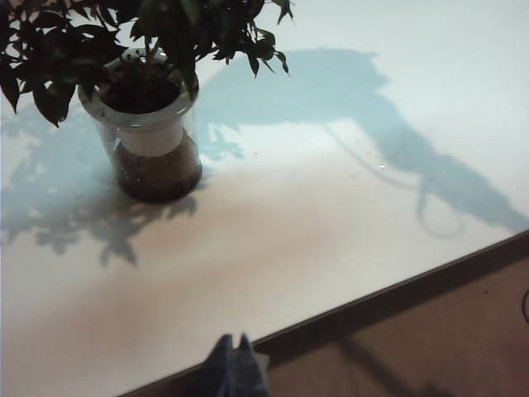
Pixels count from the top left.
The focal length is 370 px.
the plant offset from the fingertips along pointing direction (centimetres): 18.5
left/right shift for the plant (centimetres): left 12.8
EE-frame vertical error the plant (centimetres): up 4.6
